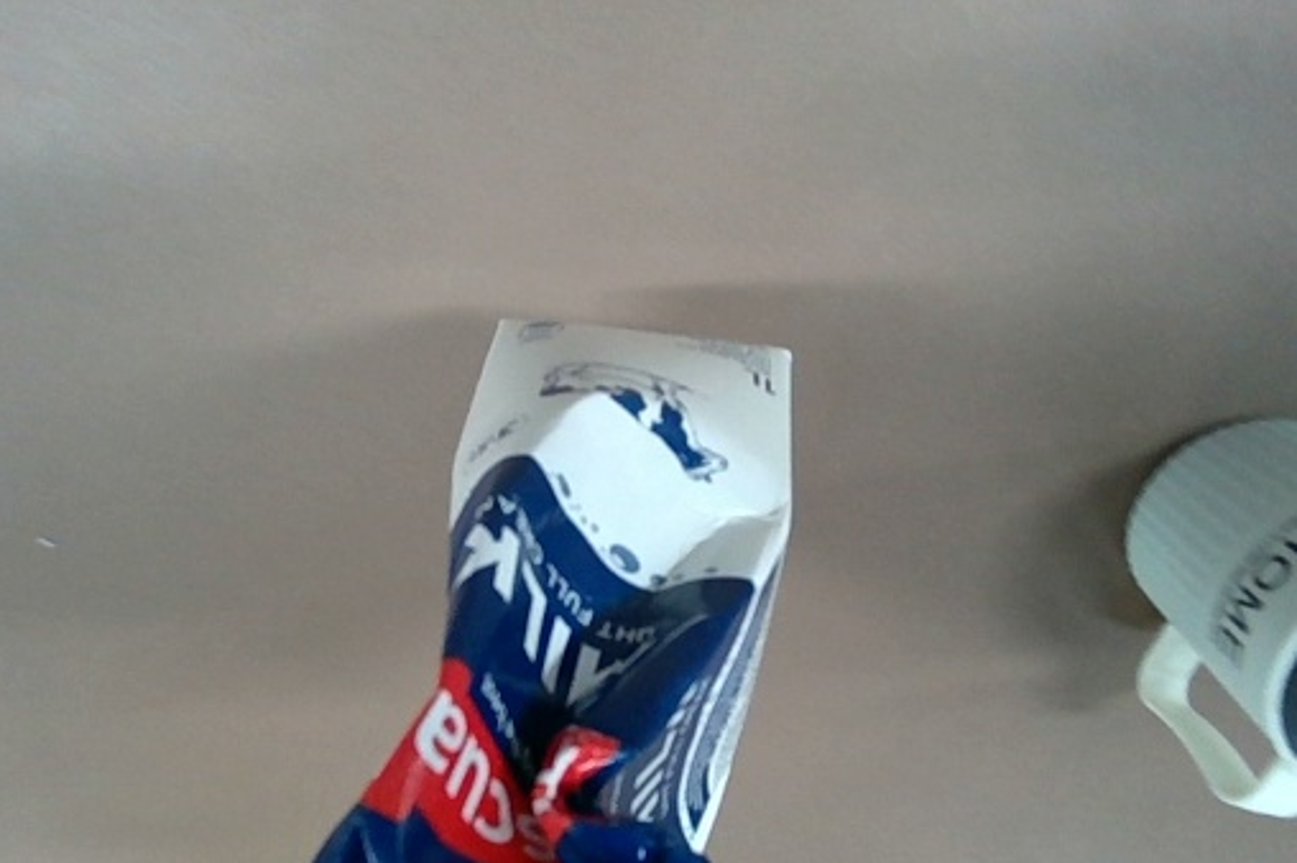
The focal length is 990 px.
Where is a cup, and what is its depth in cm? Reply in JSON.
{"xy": [1272, 537], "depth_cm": 27.0}
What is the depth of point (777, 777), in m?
0.396
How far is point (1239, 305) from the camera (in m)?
0.308
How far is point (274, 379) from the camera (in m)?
0.328
